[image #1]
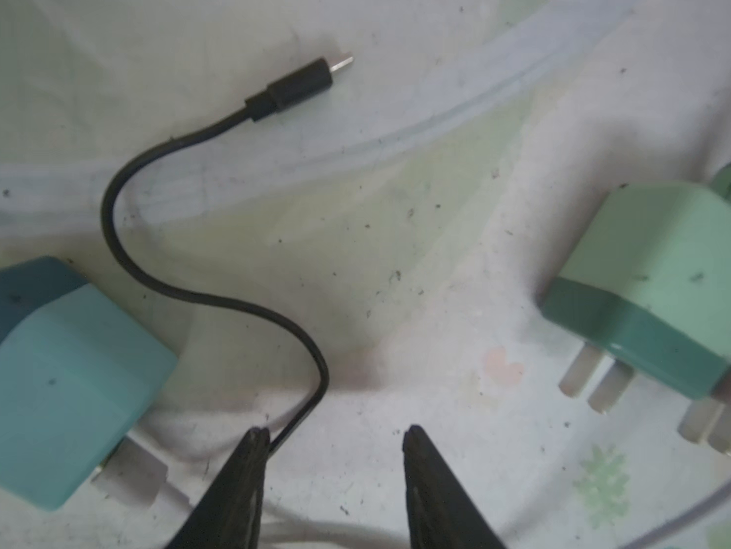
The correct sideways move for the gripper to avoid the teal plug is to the left.
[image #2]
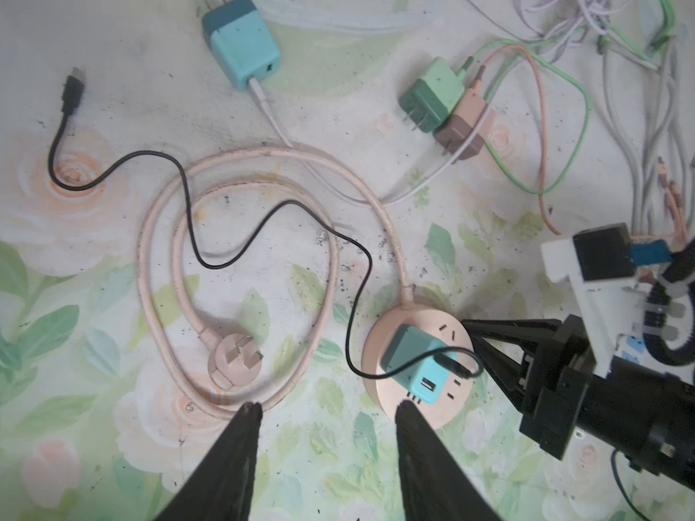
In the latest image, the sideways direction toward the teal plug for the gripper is left.
